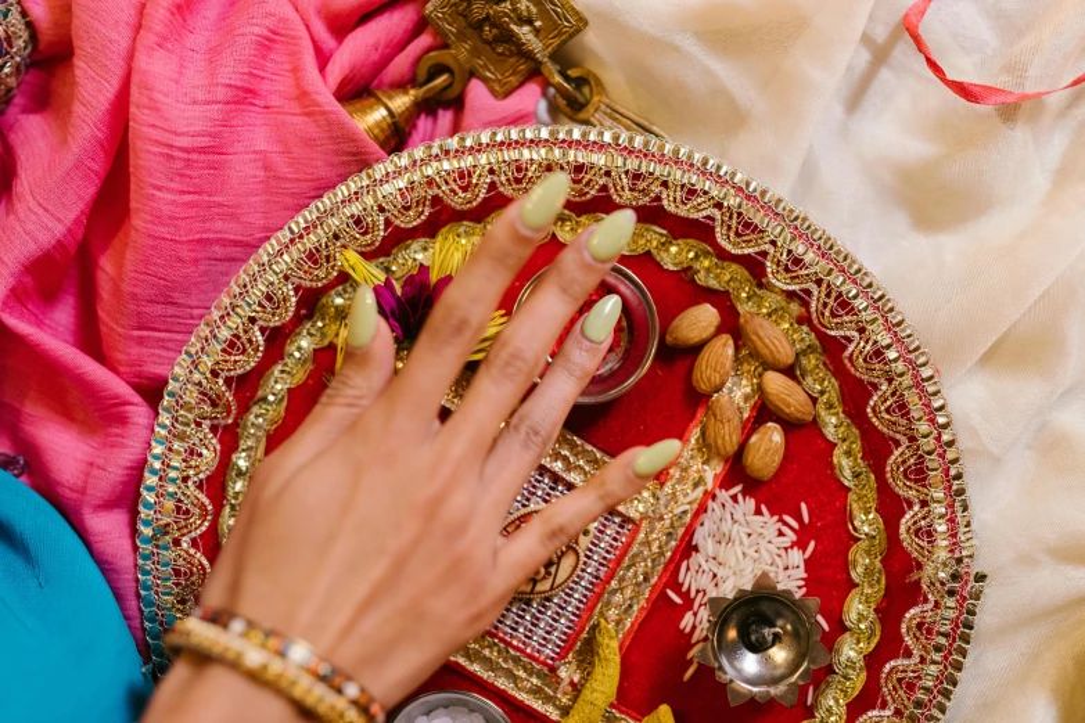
Prompt: Tell me the width of the white rice pile located at (737, 556) in the real world. A rough figure will do.
Response: 44 mm.

Prompt: Quick check: width of the brass ornament located at (764, 643)? A rough figure will do.
Response: 42 mm.

Prompt: Give me the width of the decorated puja thali located at (754, 418), please. A rough figure will do.
Response: 283 mm.

Prompt: What width must the gripper clear to close on the almond located at (722, 427)? A rough figure will do.
Response: 13 mm.

Prompt: How long do you think the almond located at (722, 427) is? A rough figure will do.
Response: 22 mm.

Prompt: From this vantage point, how far off is the white rice pile located at (737, 556)? A rough figure will do.
Response: 436 mm.

